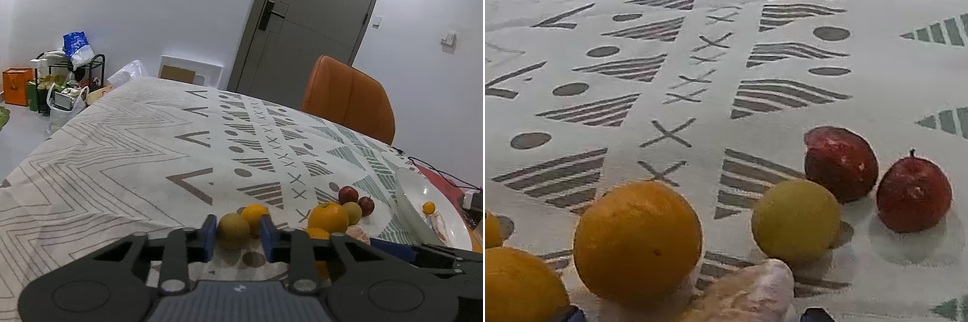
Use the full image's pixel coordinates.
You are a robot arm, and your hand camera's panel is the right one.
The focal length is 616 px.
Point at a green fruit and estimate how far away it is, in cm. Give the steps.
Position in the image: (794, 219)
Edges: (764, 254), (829, 189)
Apparent size = sqrt((829 - 764)^2 + (254 - 189)^2) = 92 px
Real size ≈ 2.8 cm
Distance from the camera = focal length * real size / apparent size = 616 * 2.8 / 92 = 18.7 cm
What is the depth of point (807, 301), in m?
0.178
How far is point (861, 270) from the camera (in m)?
0.184
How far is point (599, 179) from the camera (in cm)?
23.9
